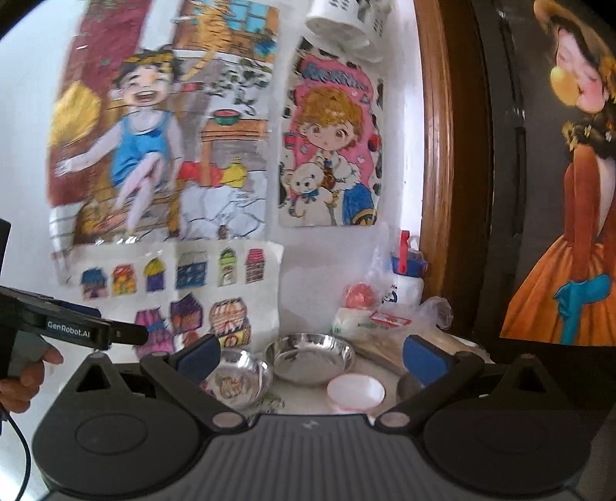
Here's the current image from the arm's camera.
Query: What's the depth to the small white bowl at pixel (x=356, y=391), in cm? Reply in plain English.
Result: The range from the camera to the small white bowl at pixel (x=356, y=391) is 41.5 centimetres.
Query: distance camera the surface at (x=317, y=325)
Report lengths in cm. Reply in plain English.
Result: From the viewpoint of this photo, the surface at (x=317, y=325) is 62.5 centimetres away.
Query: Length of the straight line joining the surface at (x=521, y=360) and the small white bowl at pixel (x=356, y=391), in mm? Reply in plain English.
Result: The distance separating the surface at (x=521, y=360) and the small white bowl at pixel (x=356, y=391) is roughly 382 millimetres.
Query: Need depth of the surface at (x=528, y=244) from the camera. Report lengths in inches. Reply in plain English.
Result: Seen from the camera, the surface at (x=528, y=244) lies at a depth of 26.3 inches.
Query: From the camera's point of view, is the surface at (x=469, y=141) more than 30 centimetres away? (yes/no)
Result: Yes.
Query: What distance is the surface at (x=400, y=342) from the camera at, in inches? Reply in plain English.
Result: Relative to the camera, the surface at (x=400, y=342) sits at a depth of 19.9 inches.
